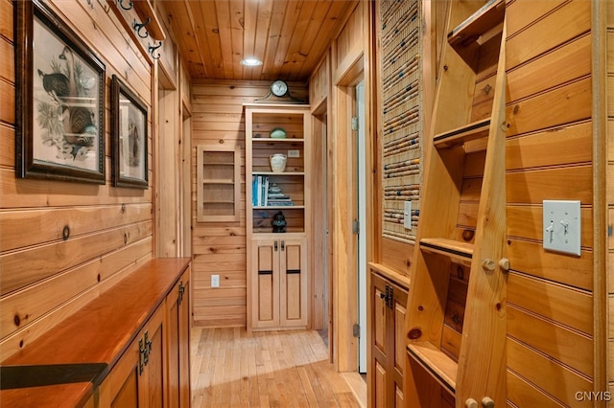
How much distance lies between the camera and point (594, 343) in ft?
2.75

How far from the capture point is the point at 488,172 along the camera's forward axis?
1089 millimetres

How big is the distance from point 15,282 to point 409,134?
152 centimetres

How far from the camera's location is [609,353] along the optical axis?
0.82m

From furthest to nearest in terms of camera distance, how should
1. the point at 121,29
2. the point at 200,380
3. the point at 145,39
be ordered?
the point at 200,380, the point at 145,39, the point at 121,29

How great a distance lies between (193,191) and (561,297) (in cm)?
367

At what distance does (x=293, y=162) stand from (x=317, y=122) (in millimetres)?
515

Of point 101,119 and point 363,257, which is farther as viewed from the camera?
point 363,257

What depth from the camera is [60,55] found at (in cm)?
113

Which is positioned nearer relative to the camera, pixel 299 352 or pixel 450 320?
pixel 450 320

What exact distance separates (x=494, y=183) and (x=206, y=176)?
347 centimetres

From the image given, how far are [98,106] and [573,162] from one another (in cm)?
146

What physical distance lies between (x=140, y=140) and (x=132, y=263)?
62cm

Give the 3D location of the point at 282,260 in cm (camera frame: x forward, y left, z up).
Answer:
(402, 25, -56)

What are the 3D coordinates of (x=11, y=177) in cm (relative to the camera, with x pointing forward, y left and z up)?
(90, 66, 6)

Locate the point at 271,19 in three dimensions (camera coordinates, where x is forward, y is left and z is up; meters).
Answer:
(2.81, 0.24, 1.29)

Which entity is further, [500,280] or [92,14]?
[92,14]

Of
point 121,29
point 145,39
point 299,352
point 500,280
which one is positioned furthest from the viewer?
point 299,352

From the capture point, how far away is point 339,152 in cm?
311

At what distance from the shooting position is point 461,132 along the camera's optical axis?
1193mm

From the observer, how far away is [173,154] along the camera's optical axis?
3104mm

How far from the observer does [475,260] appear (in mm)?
1076

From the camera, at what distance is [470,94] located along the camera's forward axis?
4.44 ft
